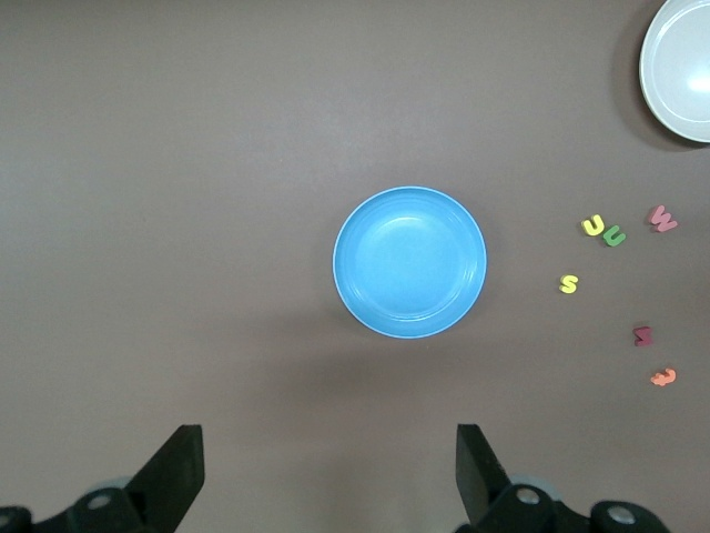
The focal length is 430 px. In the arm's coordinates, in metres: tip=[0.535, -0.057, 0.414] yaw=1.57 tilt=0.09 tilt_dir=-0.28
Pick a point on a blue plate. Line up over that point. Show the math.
Blue plate: at (411, 247)
Going straight down, the gripper lands at: (358, 264)
Error right in the picture ~ 0.070 m
Error up in the picture ~ 0.022 m
Picture right, in the arm's axes = (cos(yaw), sin(yaw)) = (cos(1.57), sin(1.57)) = (0.001, 1.000)
Picture up, in the arm's axes = (-sin(yaw), cos(yaw)) = (-1.000, 0.001)
Move = error right * picture right + error up * picture up = 0.070 * (0.001, 1.000) + 0.022 * (-1.000, 0.001) = (-0.022, 0.070) m
Goal = tip + move = (0.535, -0.057) + (-0.022, 0.070) = (0.513, 0.013) m
Distance to move = sqrt((-0.022)**2 + 0.070**2) = 0.073 m
Lined up already (within 0.02 m)? 0.073 >= 0.02, so no
